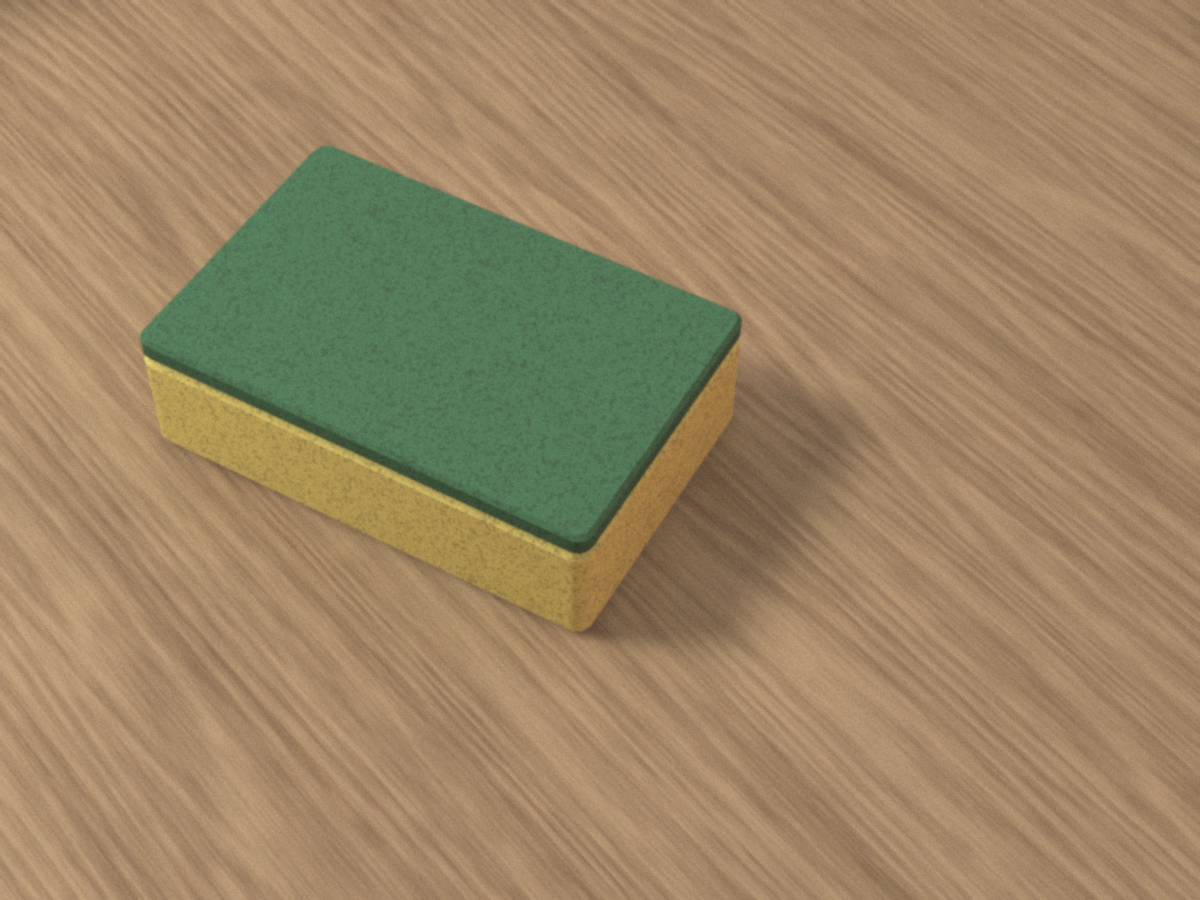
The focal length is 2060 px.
Query: Where along the depth axis is the sponge at [446, 381], counting from the camera? Use cm.
Result: 44.7
Query: Between the sponge at [446, 381] and point [329, 255], how far is it? Use cm.
Result: 4.7
Query: How far away does point [719, 840] sit from the point where this was shot? Use cm.
Result: 41.8
Query: Point [959, 61] and point [329, 255]: which of them is farther from the lens?
Result: point [959, 61]
Query: What is the distance between the camera and point [418, 348]? Use cm.
Result: 45.3
